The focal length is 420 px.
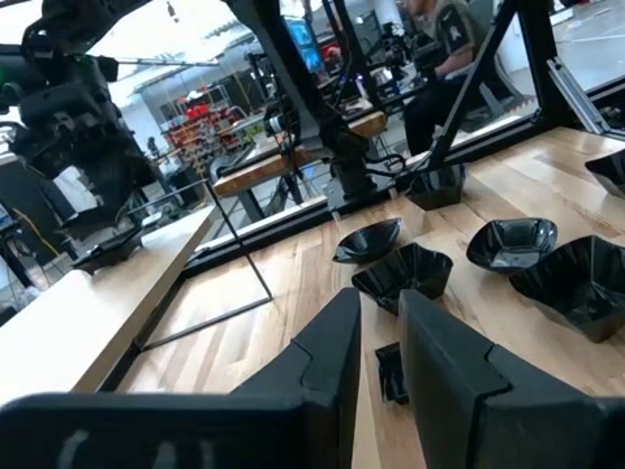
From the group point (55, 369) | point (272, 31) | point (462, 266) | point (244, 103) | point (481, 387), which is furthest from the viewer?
point (244, 103)

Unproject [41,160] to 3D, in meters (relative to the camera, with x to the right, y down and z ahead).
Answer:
(-0.299, -0.081, 0.490)

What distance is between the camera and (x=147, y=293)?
326 mm

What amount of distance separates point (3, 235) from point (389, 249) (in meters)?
3.45

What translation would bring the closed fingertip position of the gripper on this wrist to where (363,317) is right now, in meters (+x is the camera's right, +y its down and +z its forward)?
(0.036, 0.066, 0.330)

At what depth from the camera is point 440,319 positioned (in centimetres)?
8.4

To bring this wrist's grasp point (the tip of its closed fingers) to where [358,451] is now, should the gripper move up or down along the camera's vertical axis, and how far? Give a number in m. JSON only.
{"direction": "down", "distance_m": 0.132}

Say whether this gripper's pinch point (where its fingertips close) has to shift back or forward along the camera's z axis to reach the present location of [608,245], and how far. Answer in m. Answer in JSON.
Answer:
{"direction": "forward", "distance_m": 0.203}

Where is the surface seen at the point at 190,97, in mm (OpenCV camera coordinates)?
(-997, -1139, 3595)

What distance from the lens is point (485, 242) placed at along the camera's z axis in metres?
0.43

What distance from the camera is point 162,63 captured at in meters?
3.51

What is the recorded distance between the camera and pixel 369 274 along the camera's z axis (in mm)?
441

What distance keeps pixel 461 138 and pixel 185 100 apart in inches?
126.83

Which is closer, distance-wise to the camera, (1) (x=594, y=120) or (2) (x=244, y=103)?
(1) (x=594, y=120)

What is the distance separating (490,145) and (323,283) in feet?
1.35

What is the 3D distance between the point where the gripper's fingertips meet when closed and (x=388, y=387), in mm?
244

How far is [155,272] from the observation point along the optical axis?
369 millimetres

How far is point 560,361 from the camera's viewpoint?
0.28 metres

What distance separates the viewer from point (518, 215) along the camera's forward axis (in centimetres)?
48.6

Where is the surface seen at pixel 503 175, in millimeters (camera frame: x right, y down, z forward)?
(290, -90, 618)

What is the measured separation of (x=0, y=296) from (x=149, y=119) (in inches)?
67.07

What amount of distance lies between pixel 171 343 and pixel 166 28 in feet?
11.72

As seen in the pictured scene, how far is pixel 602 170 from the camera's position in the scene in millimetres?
427

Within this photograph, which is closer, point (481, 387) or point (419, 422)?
point (481, 387)

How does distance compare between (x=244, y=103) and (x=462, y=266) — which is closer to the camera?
(x=462, y=266)

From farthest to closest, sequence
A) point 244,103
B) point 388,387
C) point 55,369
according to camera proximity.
1. point 244,103
2. point 388,387
3. point 55,369

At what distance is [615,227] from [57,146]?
0.58 m
